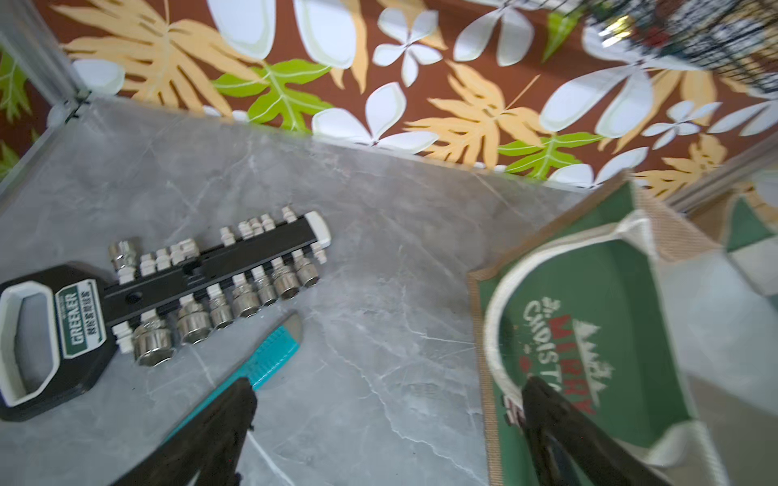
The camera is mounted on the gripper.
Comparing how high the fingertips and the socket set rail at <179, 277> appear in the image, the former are lower.
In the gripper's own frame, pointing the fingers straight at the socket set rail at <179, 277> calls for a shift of 23.0 cm to the left and 8.3 cm down.
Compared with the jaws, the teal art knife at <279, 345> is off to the left.
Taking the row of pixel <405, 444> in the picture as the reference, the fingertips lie above it.
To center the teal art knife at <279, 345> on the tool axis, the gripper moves 11.7 cm to the left and 14.2 cm down.
